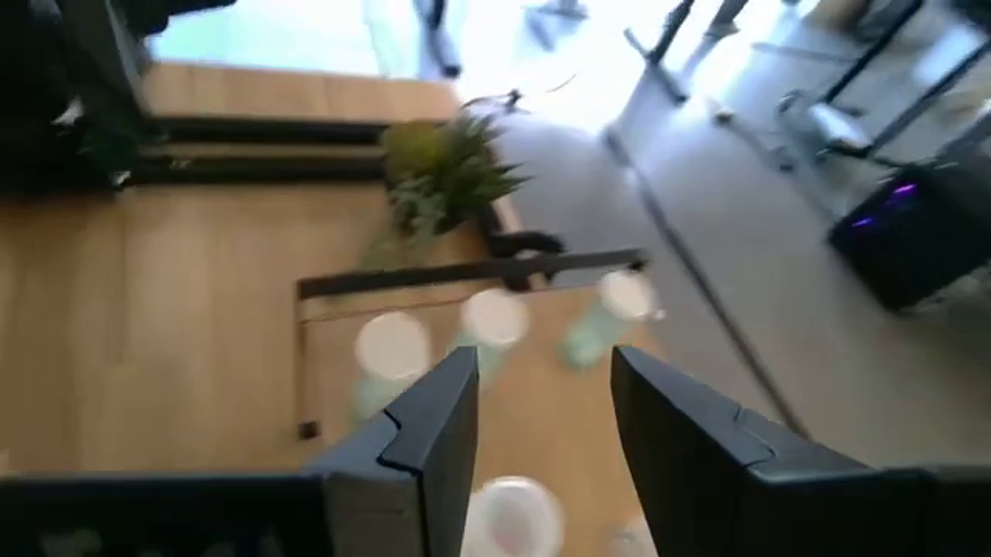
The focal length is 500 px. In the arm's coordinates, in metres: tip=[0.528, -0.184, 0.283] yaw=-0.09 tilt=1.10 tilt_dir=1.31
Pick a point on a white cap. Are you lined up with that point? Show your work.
White cap: pixel (511, 519)
Spot straight below the gripper: below the picture
Error right in the picture ≈ 0.020 m
Error up in the picture ≈ -0.007 m, after correcting for the viewing angle (in raw pixels, the point is above the landing spot)
Picture right, in the arm's axes = (cos(yaw), sin(yaw)) = (cos(-0.09), sin(-0.09)) = (0.996, -0.090)
Picture up, in the arm's axes = (-sin(yaw), cos(yaw)) = (0.090, 0.996)
Move = error right · picture right + error up · picture up = 0.020 · (0.996, -0.090) + (-0.007) · (0.090, 0.996) = (0.019, -0.009) m
New position = tip + move = (0.528, -0.184) + (0.019, -0.009) = (0.547, -0.193) m
Length of the move = √(0.019² + (-0.009)²) = 0.021 m
Lined up (within 0.02 m)? 0.021 ≥ 0.02, so no
